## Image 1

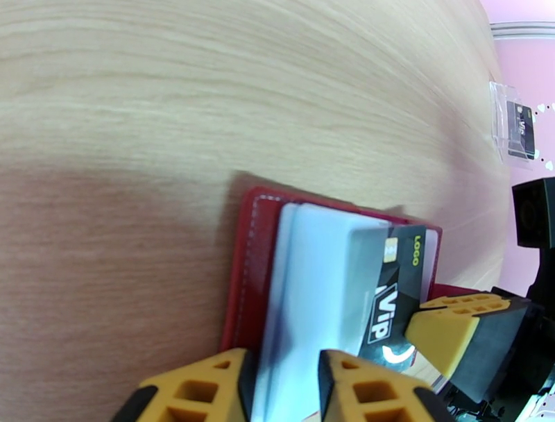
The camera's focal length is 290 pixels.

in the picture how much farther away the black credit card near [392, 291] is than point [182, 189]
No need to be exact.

2 inches

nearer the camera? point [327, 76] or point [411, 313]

point [327, 76]

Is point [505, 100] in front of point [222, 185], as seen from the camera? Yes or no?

no

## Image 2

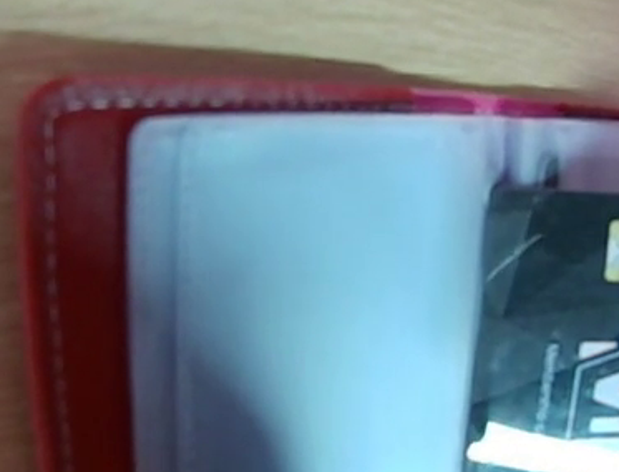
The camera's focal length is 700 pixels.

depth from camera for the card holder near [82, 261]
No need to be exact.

3 inches

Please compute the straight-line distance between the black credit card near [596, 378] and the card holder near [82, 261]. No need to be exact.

4 inches

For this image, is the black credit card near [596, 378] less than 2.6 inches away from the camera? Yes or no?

no

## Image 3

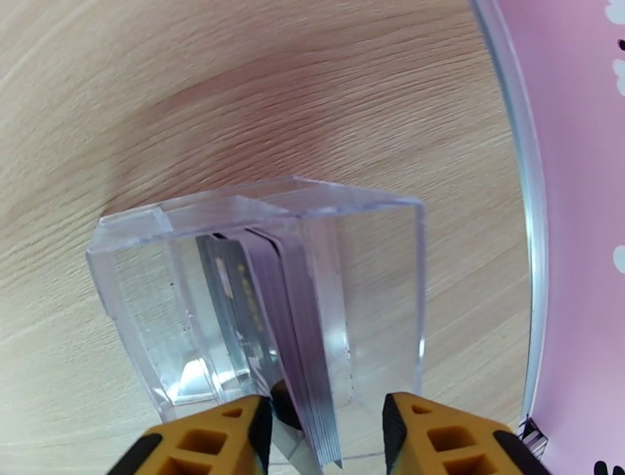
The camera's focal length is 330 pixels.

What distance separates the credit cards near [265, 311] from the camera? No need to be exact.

3 inches

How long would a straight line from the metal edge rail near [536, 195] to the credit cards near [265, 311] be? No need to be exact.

10 inches

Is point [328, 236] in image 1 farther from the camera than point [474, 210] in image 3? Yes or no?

no

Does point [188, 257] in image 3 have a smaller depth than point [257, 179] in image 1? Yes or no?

no

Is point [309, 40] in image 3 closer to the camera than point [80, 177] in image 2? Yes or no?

no

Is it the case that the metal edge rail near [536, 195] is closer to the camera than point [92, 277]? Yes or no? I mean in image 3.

no

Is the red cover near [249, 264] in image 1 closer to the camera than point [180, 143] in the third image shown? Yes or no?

yes

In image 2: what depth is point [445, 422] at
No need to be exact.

5 inches

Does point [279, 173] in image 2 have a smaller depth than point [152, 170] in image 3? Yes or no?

yes

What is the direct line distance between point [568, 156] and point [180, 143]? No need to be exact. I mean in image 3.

10 inches

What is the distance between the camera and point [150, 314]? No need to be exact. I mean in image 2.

3 inches

